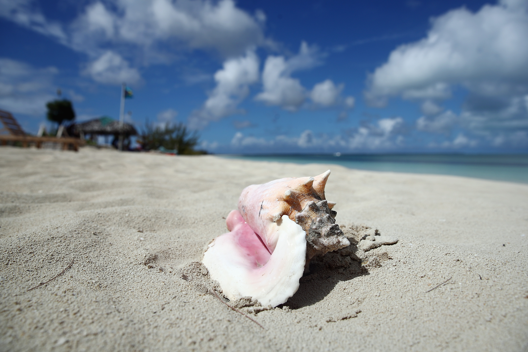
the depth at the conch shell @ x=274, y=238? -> 37.8 centimetres
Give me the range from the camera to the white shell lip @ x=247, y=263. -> 38.9 centimetres
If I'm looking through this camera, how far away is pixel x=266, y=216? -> 38.6 centimetres
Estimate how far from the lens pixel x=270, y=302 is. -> 35.6 centimetres
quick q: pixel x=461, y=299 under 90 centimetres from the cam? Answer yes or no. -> Yes
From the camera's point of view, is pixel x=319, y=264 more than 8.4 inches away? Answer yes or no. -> Yes
